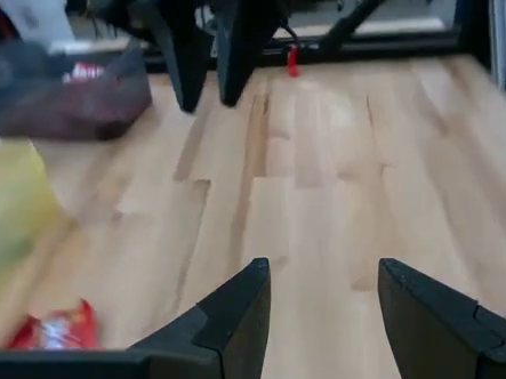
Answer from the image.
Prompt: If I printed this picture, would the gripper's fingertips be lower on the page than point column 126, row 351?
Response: No.

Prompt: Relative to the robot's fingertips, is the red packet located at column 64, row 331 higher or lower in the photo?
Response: In the photo, the red packet located at column 64, row 331 appears lower than the robot's fingertips.

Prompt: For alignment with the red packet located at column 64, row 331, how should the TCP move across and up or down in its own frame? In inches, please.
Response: It's 7 in to the left and 4 in down in the gripper's frame.

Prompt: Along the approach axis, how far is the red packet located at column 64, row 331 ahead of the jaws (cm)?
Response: 12 cm from the fingertips.

